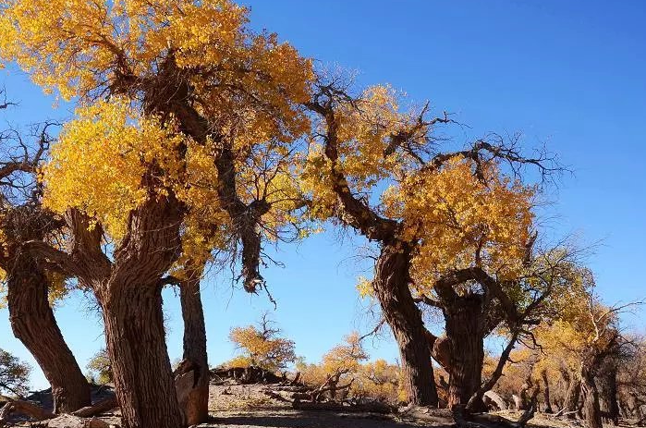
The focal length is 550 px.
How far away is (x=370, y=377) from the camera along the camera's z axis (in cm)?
4803

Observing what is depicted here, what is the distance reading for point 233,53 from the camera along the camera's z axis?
9.75m

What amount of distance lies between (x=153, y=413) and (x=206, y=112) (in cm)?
538

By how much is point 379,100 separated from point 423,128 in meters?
1.61

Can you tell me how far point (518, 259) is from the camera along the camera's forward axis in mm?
13958

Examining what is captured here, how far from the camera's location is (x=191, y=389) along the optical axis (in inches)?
469

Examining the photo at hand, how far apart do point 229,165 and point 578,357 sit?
56.1 ft

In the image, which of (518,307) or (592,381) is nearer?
(518,307)

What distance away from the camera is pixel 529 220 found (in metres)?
14.4

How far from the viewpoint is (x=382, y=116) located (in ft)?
50.9

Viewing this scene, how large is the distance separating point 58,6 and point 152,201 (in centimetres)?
373

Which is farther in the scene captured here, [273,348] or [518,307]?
[273,348]

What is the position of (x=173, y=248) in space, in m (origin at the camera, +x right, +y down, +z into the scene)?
(-2.53, 0.58, 9.27)

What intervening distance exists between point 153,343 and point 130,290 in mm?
981

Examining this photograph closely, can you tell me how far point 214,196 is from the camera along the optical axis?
9.22 metres

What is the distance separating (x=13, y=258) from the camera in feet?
42.7

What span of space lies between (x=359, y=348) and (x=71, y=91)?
3981cm

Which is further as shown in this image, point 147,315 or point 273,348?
point 273,348

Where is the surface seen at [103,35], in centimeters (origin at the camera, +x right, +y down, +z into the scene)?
(-379, -308, 963)

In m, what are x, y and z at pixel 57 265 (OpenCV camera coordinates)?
(-6.14, 1.20, 12.63)

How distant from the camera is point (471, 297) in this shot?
1534cm

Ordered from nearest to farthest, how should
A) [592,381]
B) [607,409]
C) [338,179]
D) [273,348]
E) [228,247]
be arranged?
1. [228,247]
2. [338,179]
3. [592,381]
4. [607,409]
5. [273,348]

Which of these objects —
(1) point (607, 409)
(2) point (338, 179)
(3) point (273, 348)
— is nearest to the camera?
(2) point (338, 179)
